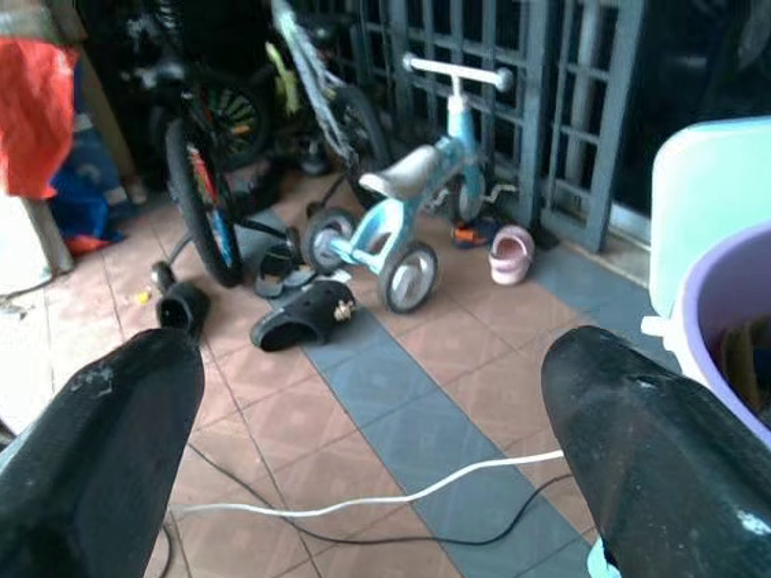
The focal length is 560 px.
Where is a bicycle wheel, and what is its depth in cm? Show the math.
Location: (214, 191)
Edge pixels: (173, 121), (237, 281)
Span in pixels = sqrt((237 - 173)^2 + (281 - 121)^2) = 172 px
Physical span ≈ 41.9 cm
Depth = focal length * physical span / span in pixels = 560 * 41.9 / 172 = 136.4 cm
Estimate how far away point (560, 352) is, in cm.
9.7
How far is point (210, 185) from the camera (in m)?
1.48
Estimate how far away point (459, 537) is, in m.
0.93
